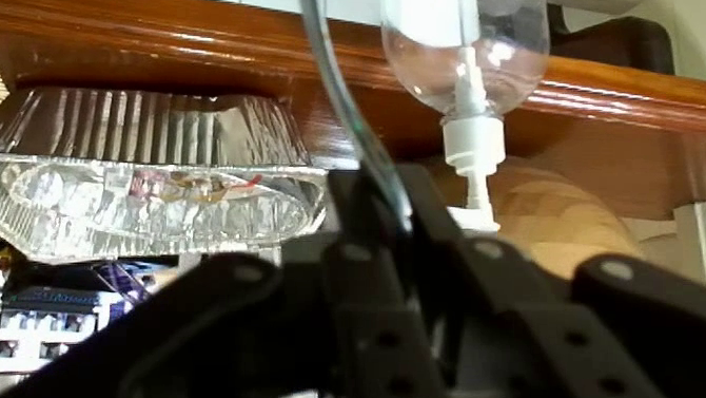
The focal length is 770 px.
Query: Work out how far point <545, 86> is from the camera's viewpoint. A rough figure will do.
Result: 56 centimetres
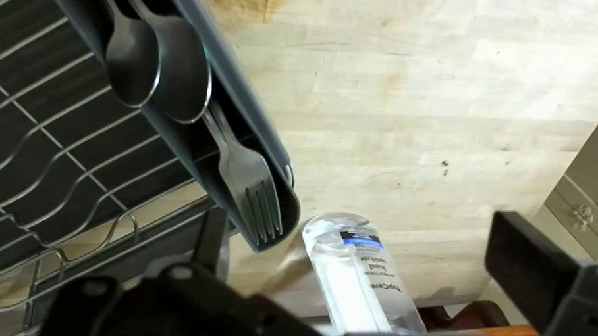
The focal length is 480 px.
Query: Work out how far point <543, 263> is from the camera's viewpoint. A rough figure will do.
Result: 13 centimetres
